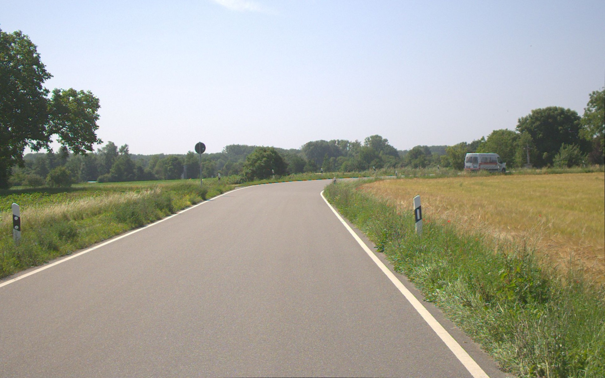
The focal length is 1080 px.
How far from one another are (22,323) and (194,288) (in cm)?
342

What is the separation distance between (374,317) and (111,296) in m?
3.68

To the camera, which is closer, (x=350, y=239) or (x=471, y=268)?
(x=471, y=268)

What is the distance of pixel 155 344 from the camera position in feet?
31.1

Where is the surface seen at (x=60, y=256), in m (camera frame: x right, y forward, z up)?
(-4.20, 18.91, -1.24)

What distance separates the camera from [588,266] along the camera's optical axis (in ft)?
44.5

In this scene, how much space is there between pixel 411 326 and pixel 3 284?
6.78 metres

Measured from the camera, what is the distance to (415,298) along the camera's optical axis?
13038 mm

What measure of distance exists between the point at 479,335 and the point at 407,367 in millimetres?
1608

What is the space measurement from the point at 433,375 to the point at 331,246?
521 inches

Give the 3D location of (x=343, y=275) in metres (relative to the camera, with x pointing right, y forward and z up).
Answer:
(0.63, 15.74, -1.31)

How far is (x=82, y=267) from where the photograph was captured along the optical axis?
1735 centimetres

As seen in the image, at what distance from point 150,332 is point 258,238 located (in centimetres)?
1370

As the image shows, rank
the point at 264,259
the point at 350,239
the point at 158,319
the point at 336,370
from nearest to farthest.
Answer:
the point at 336,370, the point at 158,319, the point at 264,259, the point at 350,239

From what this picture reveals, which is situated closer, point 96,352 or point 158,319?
point 96,352

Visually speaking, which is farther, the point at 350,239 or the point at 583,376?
the point at 350,239

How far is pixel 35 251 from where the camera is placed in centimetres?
1783

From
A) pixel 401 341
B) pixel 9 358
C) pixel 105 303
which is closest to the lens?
pixel 9 358

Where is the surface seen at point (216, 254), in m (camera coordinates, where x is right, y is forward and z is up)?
(-1.52, 19.56, -1.24)

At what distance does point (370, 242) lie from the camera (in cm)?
2276

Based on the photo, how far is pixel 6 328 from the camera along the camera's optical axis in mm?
10764

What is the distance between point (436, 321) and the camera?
11.0 m

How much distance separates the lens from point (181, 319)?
437 inches
